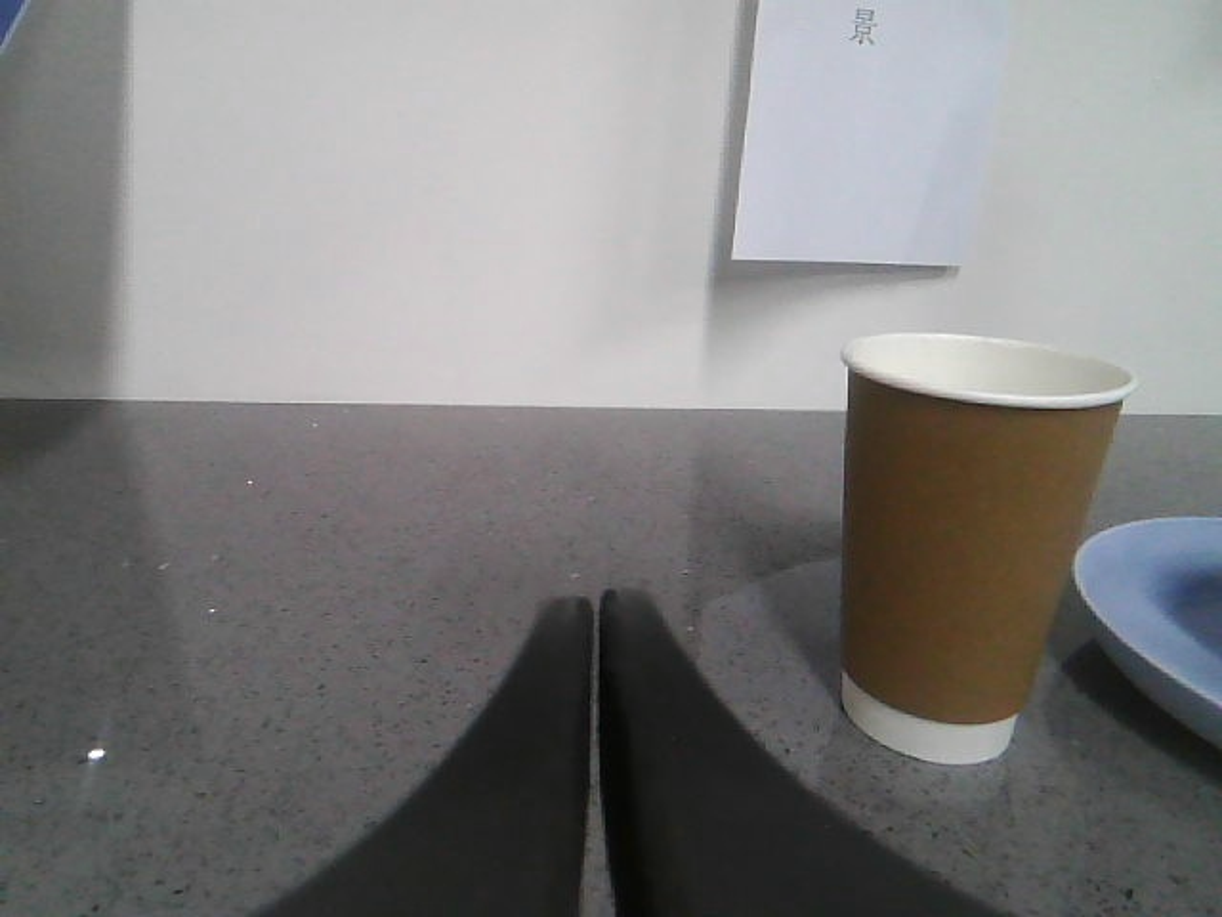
The maximum extent of the brown paper cup is roughly 14.9 cm.
The camera depth at the pale blue plate is 42.3 cm.
The photo places the brown paper cup at a depth of 27.6 cm.
